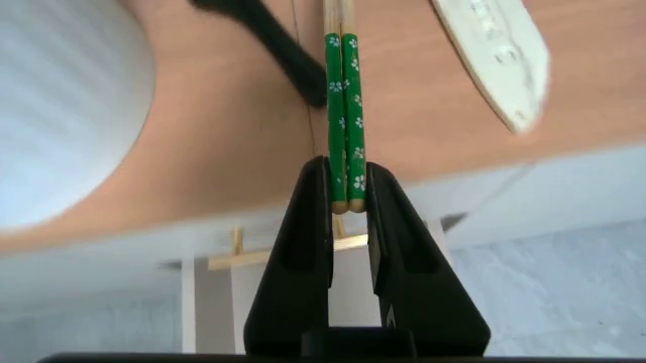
the spot at (x=414, y=109) or the spot at (x=51, y=62) in front ... the spot at (x=51, y=62)
the spot at (x=440, y=56) depth (from camera) ... 9.1 inches
the spot at (x=531, y=243) or the chopsticks at (x=342, y=101) in front ... the chopsticks at (x=342, y=101)
distance from the spot at (x=346, y=58) to the chopsticks at (x=342, y=101) ... 0.8 inches
the spot at (x=51, y=62) distance from the spot at (x=440, y=56) ... 8.8 inches
the spot at (x=169, y=98) depth from viewpoint ... 8.9 inches
